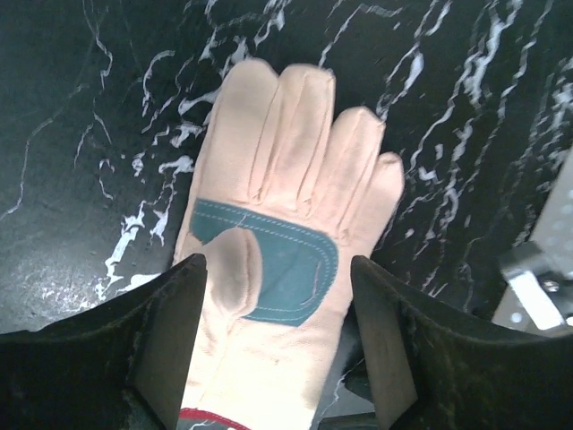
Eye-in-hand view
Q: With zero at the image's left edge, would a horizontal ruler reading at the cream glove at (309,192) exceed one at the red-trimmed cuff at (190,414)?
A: yes
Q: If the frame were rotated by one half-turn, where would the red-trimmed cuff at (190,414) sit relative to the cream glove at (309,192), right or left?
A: right
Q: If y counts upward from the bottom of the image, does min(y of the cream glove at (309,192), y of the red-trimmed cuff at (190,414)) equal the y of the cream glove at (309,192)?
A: no
